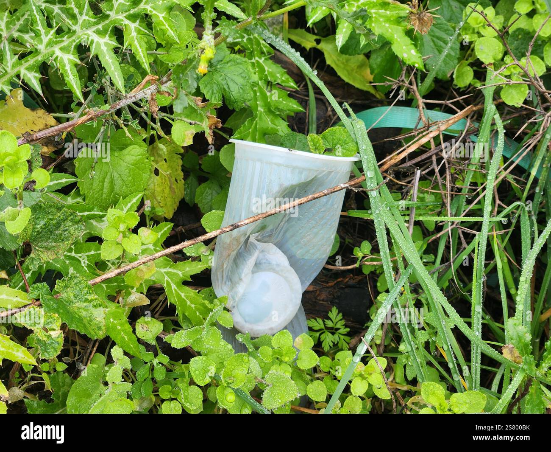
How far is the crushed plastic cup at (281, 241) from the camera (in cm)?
64.4
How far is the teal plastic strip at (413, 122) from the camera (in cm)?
66.7
